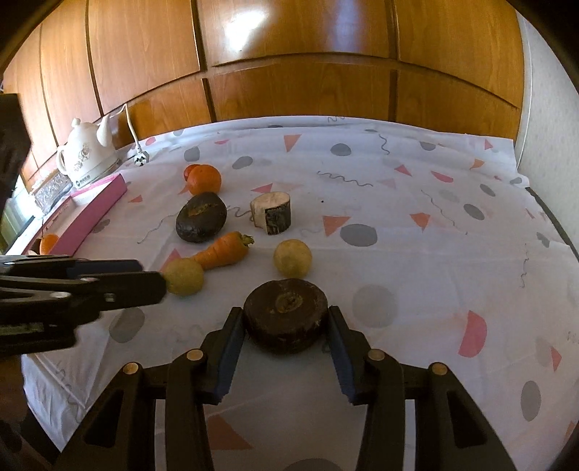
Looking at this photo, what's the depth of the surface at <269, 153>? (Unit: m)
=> 0.295 m
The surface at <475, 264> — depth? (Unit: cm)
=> 13.4 cm
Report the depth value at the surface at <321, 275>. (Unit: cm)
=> 14.4 cm
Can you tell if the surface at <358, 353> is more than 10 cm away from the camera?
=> no
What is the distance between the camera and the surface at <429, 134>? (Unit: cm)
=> 32.9 cm
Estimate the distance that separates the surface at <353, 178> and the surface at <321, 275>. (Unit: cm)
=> 14.7 cm
